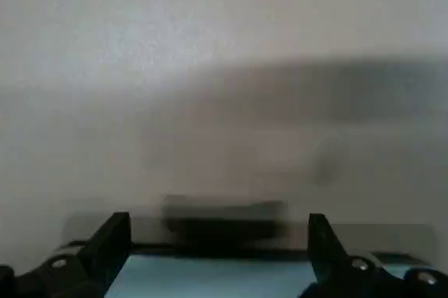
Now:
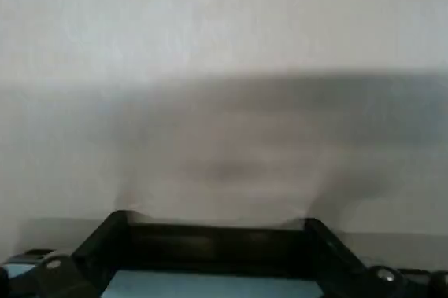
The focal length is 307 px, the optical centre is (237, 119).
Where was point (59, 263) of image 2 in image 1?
on the gripper
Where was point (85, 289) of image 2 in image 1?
on the gripper
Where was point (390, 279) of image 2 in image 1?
on the gripper
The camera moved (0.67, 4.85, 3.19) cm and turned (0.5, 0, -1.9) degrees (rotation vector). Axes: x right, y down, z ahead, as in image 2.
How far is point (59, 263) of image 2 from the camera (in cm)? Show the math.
Same point in image 1: it moves with the camera, so can't triangulate
Depth: about 9.6 cm
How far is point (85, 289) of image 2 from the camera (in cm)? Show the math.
Same point in image 1: it moves with the camera, so can't triangulate
Depth: about 7.7 cm
